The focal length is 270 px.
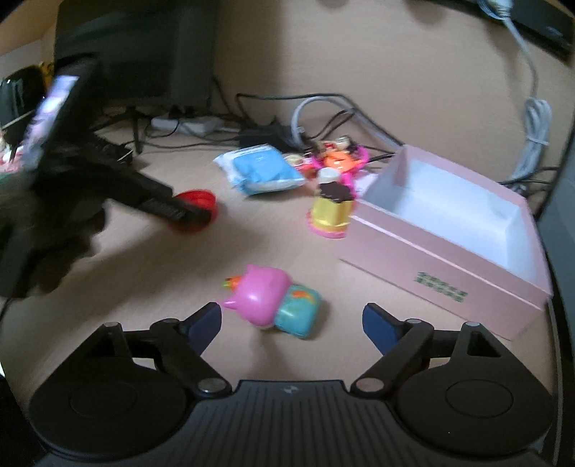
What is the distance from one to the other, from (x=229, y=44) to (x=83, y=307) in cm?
52.3

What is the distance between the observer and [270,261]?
0.254m

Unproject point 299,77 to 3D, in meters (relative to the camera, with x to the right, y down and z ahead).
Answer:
(0.007, -0.304, 0.411)

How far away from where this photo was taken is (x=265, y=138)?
1.396 feet

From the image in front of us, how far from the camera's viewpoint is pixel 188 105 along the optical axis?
0.371 m

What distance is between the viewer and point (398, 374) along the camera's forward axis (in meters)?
0.061

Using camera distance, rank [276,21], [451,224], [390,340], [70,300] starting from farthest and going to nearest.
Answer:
1. [276,21]
2. [451,224]
3. [70,300]
4. [390,340]

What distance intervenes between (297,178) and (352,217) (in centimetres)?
11.4

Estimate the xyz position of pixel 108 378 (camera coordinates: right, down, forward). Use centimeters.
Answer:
(-4.7, 3.3, 5.0)

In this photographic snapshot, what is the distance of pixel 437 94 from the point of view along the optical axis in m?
0.324

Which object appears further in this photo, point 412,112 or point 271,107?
point 271,107

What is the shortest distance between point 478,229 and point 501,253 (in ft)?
0.165

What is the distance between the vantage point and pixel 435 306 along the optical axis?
220mm

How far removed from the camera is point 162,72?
13.92 inches

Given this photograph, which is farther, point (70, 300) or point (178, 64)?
point (178, 64)

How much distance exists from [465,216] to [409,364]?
0.352 metres

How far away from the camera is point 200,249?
0.259 meters
